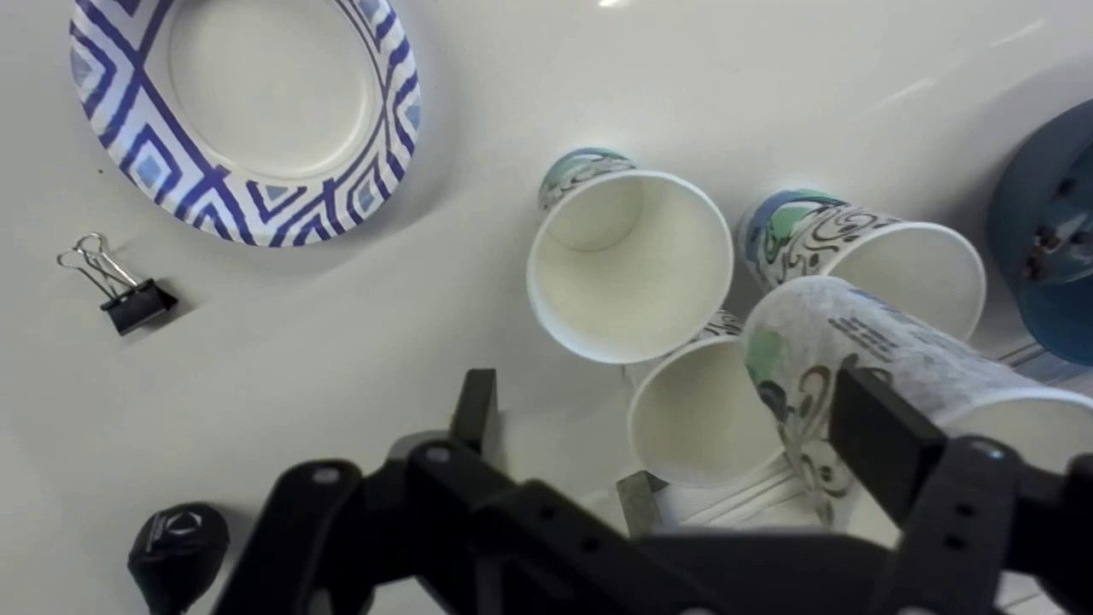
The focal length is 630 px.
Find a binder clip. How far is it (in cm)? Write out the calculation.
Location: (142, 301)
Opposite edges: (80, 238), (151, 320)
Span in pixels = √((151 - 80)² + (320 - 238)²) = 108 px
Real span ≈ 5.7 cm
Distance = focal length · real span / span in pixels = 630 · 5.7 / 108 = 33.2 cm
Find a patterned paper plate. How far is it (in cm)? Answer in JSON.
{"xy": [252, 95], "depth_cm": 31.8}
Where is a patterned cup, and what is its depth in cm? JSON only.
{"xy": [704, 436], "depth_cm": 34.8}
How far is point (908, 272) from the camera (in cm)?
28.3
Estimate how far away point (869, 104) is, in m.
0.352
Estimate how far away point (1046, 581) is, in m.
0.116
